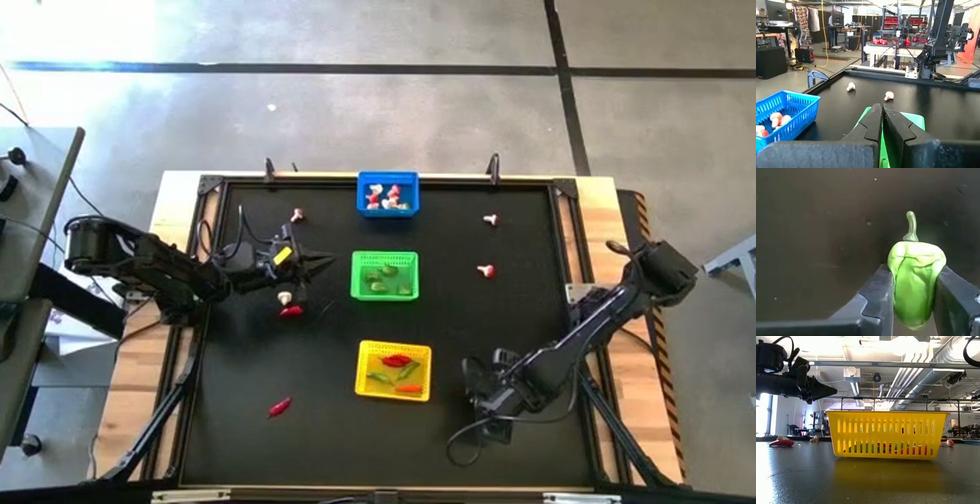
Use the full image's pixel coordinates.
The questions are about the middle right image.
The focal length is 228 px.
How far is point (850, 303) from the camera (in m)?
0.067
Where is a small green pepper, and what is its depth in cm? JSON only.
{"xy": [914, 281], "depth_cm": 9.4}
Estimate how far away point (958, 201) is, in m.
0.108
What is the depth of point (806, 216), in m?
0.118
